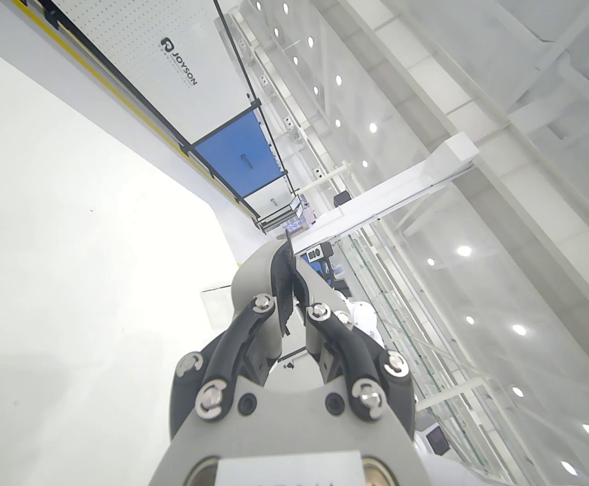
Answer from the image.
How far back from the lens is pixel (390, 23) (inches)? 126.1
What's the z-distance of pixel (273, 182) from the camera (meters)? 3.367
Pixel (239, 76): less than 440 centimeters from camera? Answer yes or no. yes
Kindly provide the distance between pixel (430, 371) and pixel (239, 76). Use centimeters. 657.1
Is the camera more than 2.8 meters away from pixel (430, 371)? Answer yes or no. yes
